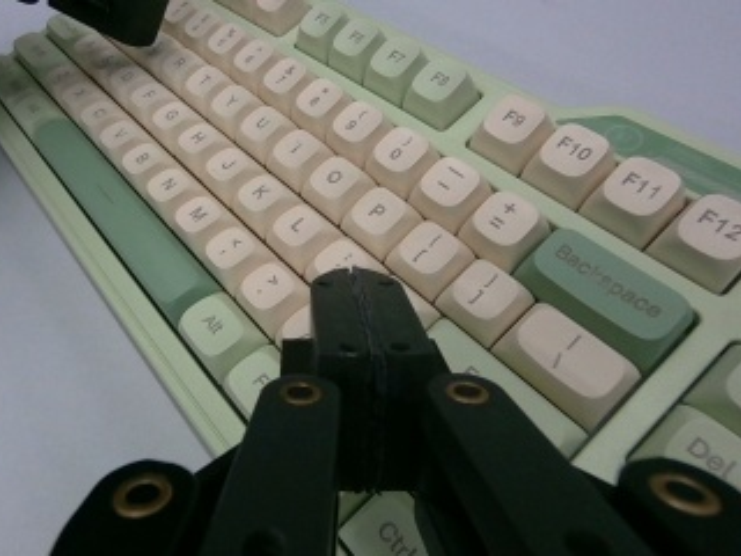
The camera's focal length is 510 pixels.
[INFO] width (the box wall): no box wall in view
